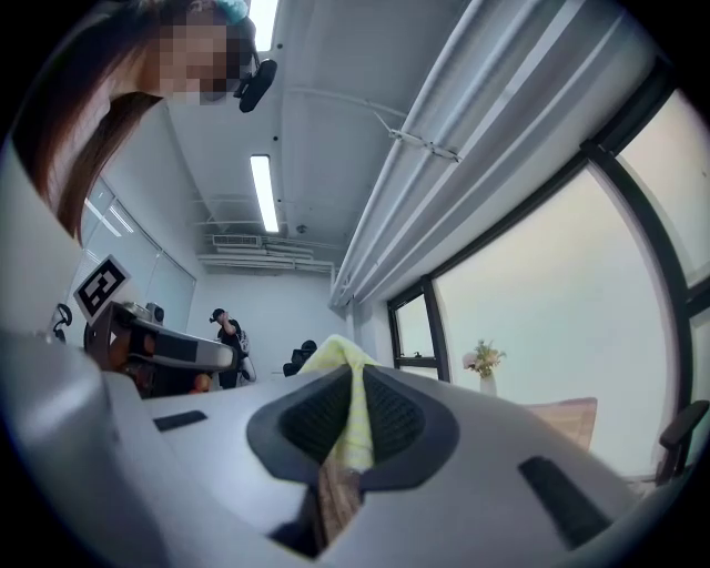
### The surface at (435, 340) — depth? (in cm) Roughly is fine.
153 centimeters.

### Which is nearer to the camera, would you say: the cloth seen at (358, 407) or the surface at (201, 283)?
I'd say the cloth seen at (358, 407).

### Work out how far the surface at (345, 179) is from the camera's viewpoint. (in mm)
2211 millimeters, roughly.

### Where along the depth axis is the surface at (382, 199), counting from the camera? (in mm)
1039 millimeters from the camera.

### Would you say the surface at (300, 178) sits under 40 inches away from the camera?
no

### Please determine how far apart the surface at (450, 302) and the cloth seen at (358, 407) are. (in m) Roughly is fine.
~1.66 meters

